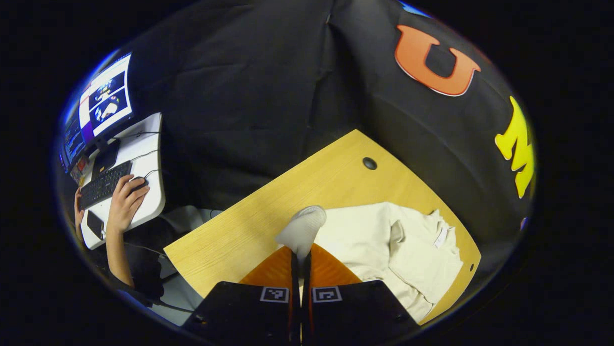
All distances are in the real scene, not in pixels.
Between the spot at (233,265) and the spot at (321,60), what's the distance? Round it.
The spot at (233,265) and the spot at (321,60) are 0.76 meters apart.
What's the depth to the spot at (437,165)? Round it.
The distance from the camera to the spot at (437,165) is 0.44 meters.
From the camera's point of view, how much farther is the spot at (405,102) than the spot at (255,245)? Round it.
Along the optical axis, the spot at (405,102) lies beyond the spot at (255,245) by 0.15 meters.
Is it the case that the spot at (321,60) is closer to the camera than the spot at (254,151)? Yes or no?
Yes.
